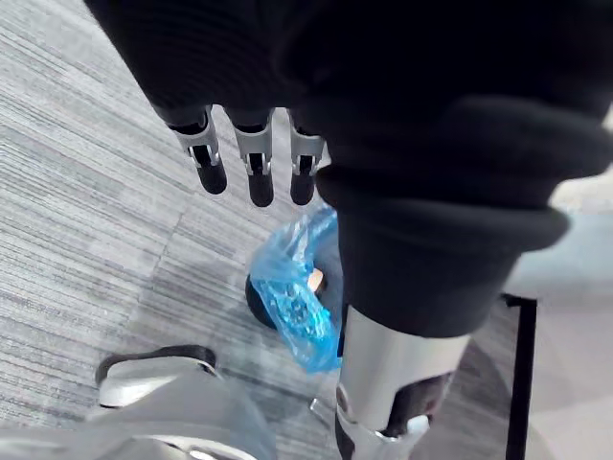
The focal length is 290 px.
Question: In terms of distance from the camera, does the point at (29, 288) exceed the point at (513, 388)? (yes/no)
Answer: no

Question: How far into the scene is the point at (36, 257), counting from the camera?
Answer: 43.9 cm

Question: I need to know which of the point at (78, 309) and the point at (316, 389) is farther from the camera.
Answer: the point at (316, 389)

